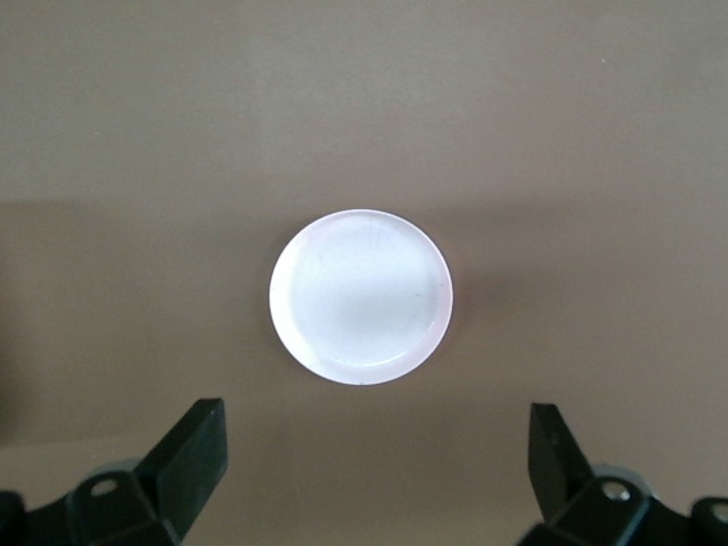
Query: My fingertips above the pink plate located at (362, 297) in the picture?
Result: no
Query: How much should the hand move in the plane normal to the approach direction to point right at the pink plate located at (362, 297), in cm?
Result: 4.2 cm to the left and 5.8 cm down
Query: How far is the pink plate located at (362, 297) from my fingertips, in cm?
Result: around 38.3 cm
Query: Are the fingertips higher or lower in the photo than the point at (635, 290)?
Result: lower
